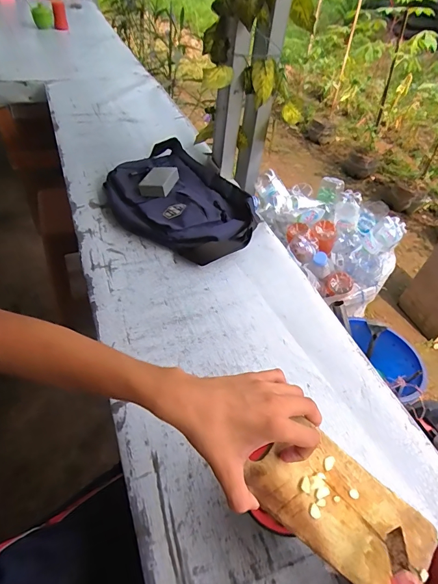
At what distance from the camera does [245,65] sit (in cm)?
79.3

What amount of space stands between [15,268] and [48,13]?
1498mm

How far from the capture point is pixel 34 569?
45.0cm

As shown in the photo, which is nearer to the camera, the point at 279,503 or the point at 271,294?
the point at 279,503

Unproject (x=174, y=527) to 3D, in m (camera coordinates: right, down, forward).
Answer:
(-0.053, 0.277, 0.428)

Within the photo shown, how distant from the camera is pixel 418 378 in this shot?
879mm

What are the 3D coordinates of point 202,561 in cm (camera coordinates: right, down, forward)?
(-1.9, 30.3, 40.7)

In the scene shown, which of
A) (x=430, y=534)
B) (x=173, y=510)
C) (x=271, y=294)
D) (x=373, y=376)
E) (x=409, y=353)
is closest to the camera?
(x=430, y=534)

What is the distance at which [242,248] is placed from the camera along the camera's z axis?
0.758 meters

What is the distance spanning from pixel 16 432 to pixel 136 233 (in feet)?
3.036

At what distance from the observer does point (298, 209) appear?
2.920 feet

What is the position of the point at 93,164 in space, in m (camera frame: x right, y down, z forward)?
(-0.360, -0.363, 1.037)

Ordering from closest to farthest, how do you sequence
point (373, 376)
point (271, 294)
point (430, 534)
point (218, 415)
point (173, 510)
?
point (218, 415), point (430, 534), point (173, 510), point (373, 376), point (271, 294)

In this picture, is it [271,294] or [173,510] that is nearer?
[173,510]

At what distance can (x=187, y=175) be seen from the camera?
37.19 inches

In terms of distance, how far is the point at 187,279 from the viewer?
704 millimetres

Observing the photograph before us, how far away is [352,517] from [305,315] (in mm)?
352

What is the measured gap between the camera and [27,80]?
4.606 ft

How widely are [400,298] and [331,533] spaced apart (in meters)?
1.818

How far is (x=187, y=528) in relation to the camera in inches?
16.89

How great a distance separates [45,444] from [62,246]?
88.4 cm

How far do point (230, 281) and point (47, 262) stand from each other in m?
1.458
